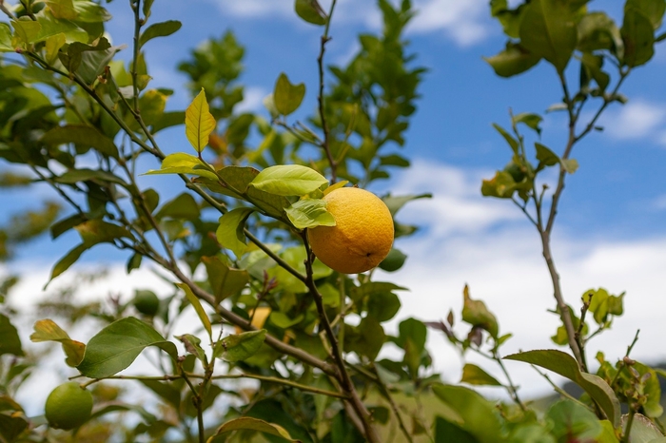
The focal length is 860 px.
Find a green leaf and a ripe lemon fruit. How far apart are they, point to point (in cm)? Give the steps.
Green leaf: pixel (575, 376), depth ≈ 65.5 cm
Ripe lemon fruit: pixel (353, 231), depth ≈ 65.3 cm
Offset in the image plane ≈ 20.1 cm
Depth offset = 65.5 − 65.3 = 0.2 cm
Total distance = √(offset in the image plane² + depth offset²) = √(20.1² + 0.2²) = 20.1 cm
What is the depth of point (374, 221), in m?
0.668
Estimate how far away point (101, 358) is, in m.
0.685
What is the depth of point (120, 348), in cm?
69.4
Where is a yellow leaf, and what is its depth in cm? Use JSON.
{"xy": [199, 122], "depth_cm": 68.8}
